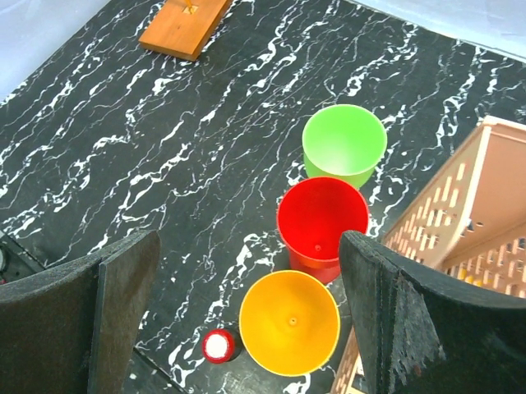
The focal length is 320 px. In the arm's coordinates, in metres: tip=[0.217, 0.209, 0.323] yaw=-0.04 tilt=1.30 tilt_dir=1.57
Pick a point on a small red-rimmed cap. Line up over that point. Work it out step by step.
Small red-rimmed cap: at (218, 344)
Spot straight below the gripper: (278, 294)
Gap right in the image ~ -0.069 m
Gap up in the image ~ -0.045 m
Image right, in the arm's axes = (cos(yaw), sin(yaw)) = (cos(-0.04), sin(-0.04)) = (0.999, -0.040)
Image up, in the arm's axes = (-sin(yaw), cos(yaw)) = (0.040, 0.999)
Move = gap right * image right + gap up * image up = -0.069 * (0.999, -0.040) + (-0.045) * (0.040, 0.999) = (-0.071, -0.042) m
Target = tip + move = (0.217, 0.209) + (-0.071, -0.042) = (0.146, 0.167) m
Length of the move = sqrt((-0.071)**2 + (-0.042)**2) = 0.082 m
Lined up to begin with (within 0.02 m)? 0.082 >= 0.02, so no
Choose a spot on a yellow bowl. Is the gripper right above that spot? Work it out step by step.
Yellow bowl: at (289, 315)
Spot straight below the gripper: (278, 294)
Gap right in the image ~ 0.008 m
Gap up in the image ~ -0.016 m
Image right, in the arm's axes = (cos(yaw), sin(yaw)) = (cos(-0.04), sin(-0.04)) = (0.999, -0.040)
Image up, in the arm's axes = (-sin(yaw), cos(yaw)) = (0.040, 0.999)
Move = gap right * image right + gap up * image up = 0.008 * (0.999, -0.040) + (-0.016) * (0.040, 0.999) = (0.007, -0.016) m
Target = tip + move = (0.217, 0.209) + (0.007, -0.016) = (0.224, 0.193) m
Length of the move = sqrt(0.007**2 + (-0.016)**2) = 0.017 m
Lined up (within 0.02 m)? 0.017 < 0.02, so yes
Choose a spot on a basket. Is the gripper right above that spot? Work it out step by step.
Basket: at (463, 227)
Spot straight below the gripper: (278, 294)
Gap right in the image ~ 0.113 m
Gap up in the image ~ 0.011 m
Image right, in the arm's axes = (cos(yaw), sin(yaw)) = (cos(-0.04), sin(-0.04)) = (0.999, -0.040)
Image up, in the arm's axes = (-sin(yaw), cos(yaw)) = (0.040, 0.999)
Move = gap right * image right + gap up * image up = 0.113 * (0.999, -0.040) + 0.011 * (0.040, 0.999) = (0.113, 0.006) m
Target = tip + move = (0.217, 0.209) + (0.113, 0.006) = (0.330, 0.215) m
Length of the move = sqrt(0.113**2 + 0.006**2) = 0.113 m
Lined up (within 0.02 m)? 0.113 >= 0.02, so no
